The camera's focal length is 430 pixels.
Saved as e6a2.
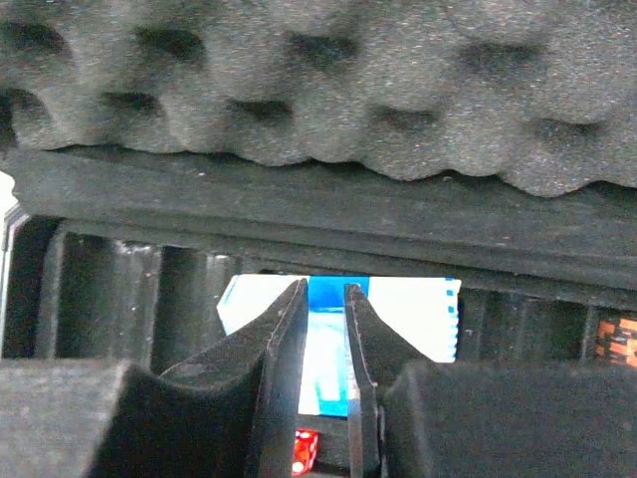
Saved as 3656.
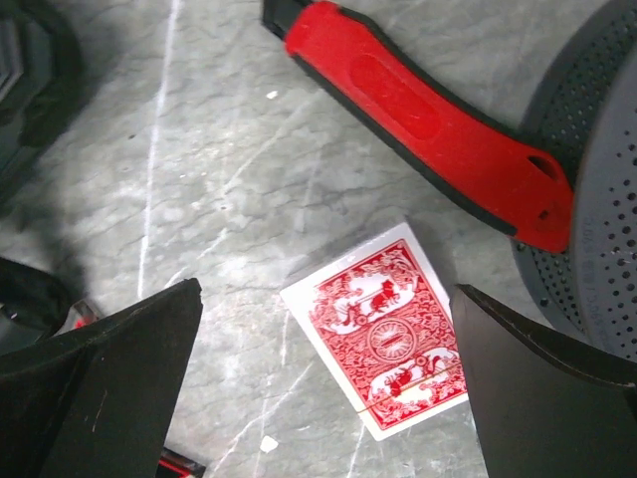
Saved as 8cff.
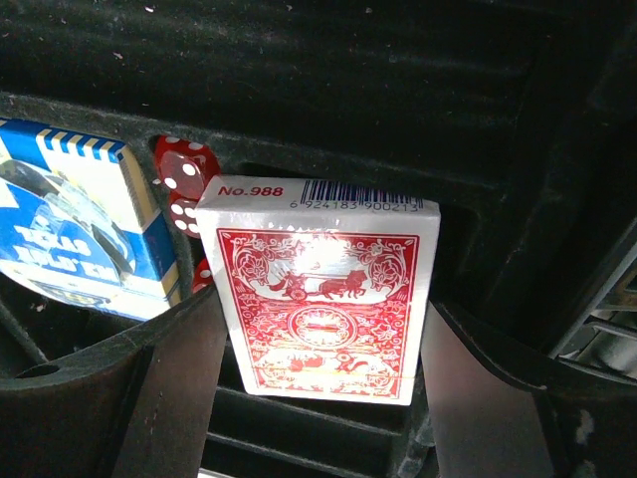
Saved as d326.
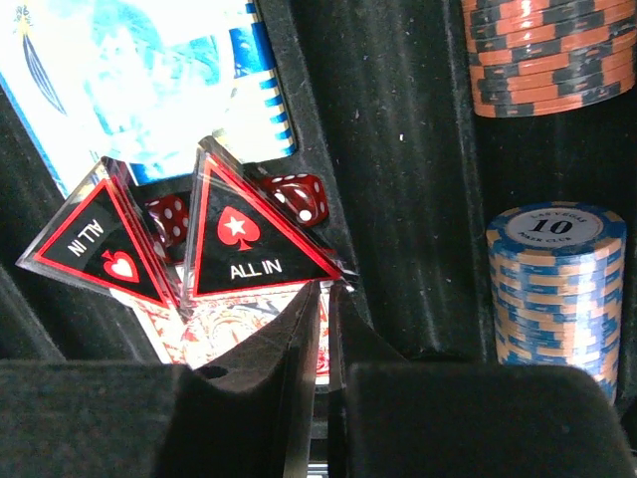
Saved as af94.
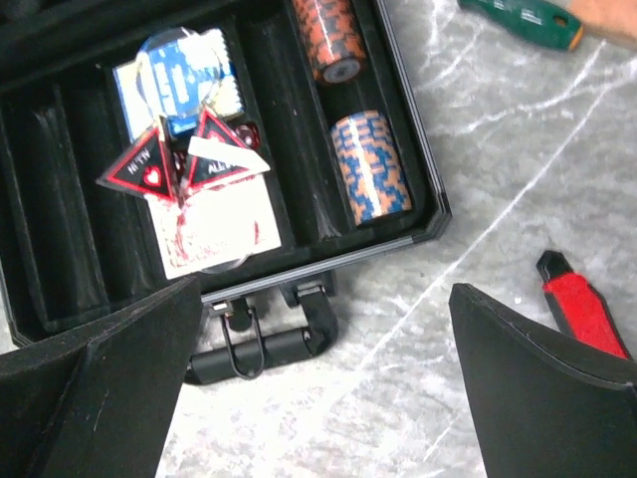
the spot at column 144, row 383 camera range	0.111 metres.
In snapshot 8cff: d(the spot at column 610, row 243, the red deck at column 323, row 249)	0.067 metres.
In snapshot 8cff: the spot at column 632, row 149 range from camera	0.071 metres.
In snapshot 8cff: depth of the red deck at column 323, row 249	0.118 metres.
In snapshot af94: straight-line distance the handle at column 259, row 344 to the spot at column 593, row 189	0.259 metres.
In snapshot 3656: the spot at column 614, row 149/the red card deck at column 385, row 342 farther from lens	The red card deck at column 385, row 342.
